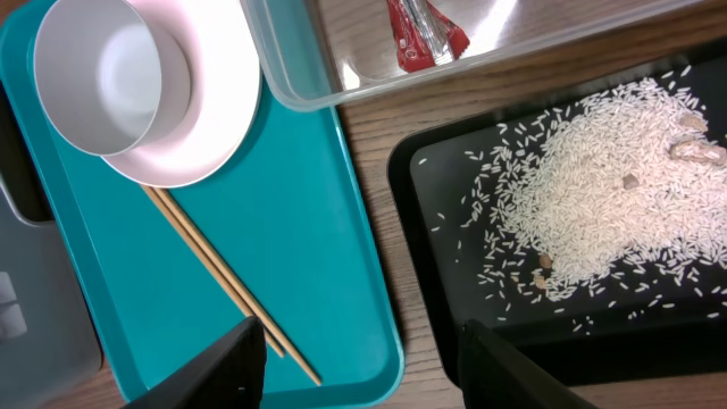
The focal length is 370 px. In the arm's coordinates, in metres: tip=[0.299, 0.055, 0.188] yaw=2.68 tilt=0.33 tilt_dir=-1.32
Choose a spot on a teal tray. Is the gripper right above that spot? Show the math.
Teal tray: pixel (276, 209)
Spot straight below the gripper: (418, 204)
Error right in the picture: about -0.118 m
Error up in the picture: about -0.010 m
Picture right, in the arm's axes = (cos(yaw), sin(yaw)) = (cos(2.68), sin(2.68)) = (-0.895, 0.445)
Picture up, in the arm's axes = (-sin(yaw), cos(yaw)) = (-0.445, -0.895)
Move = error right * picture right + error up * picture up = -0.118 * (-0.895, 0.445) + (-0.010) * (-0.445, -0.895) = (0.110, -0.044) m
New position = tip + move = (0.299, 0.055) + (0.110, -0.044) = (0.409, 0.011) m
Distance to move = sqrt(0.110^2 + (-0.044)^2) = 0.118 m
Lined up (within 0.02 m)? 0.118 >= 0.02, so no
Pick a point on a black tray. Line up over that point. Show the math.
Black tray: pixel (665, 344)
Spot straight below the gripper: (418, 204)
Error right in the picture: about 0.172 m
Error up in the picture: about -0.088 m
Picture right, in the arm's axes = (cos(yaw), sin(yaw)) = (cos(2.68), sin(2.68)) = (-0.895, 0.445)
Picture up, in the arm's axes = (-sin(yaw), cos(yaw)) = (-0.445, -0.895)
Move = error right * picture right + error up * picture up = 0.172 * (-0.895, 0.445) + (-0.088) * (-0.445, -0.895) = (-0.115, 0.155) m
New position = tip + move = (0.299, 0.055) + (-0.115, 0.155) = (0.184, 0.210) m
Distance to move = sqrt((-0.115)^2 + 0.155^2) = 0.193 m
Lined up already (within 0.02 m)? 0.193 >= 0.02, so no
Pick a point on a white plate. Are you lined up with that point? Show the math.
White plate: pixel (167, 164)
Spot straight below the gripper: (418, 204)
Error right in the picture: about -0.217 m
Error up in the picture: about 0.027 m
Picture right, in the arm's axes = (cos(yaw), sin(yaw)) = (cos(2.68), sin(2.68)) = (-0.895, 0.445)
Picture up, in the arm's axes = (-sin(yaw), cos(yaw)) = (-0.445, -0.895)
Move = error right * picture right + error up * picture up = -0.217 * (-0.895, 0.445) + 0.027 * (-0.445, -0.895) = (0.182, -0.121) m
New position = tip + move = (0.299, 0.055) + (0.182, -0.121) = (0.481, -0.066) m
Distance to move = sqrt(0.182^2 + (-0.121)^2) = 0.219 m
Lined up (within 0.02 m)? 0.219 >= 0.02, so no
